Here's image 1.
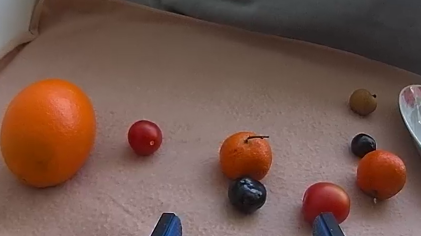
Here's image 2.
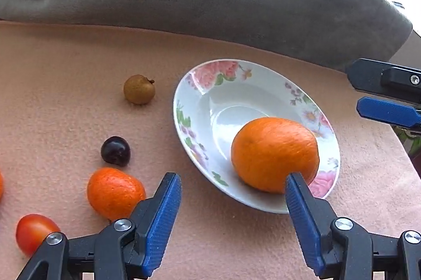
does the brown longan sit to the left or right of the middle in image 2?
left

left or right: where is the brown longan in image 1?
right

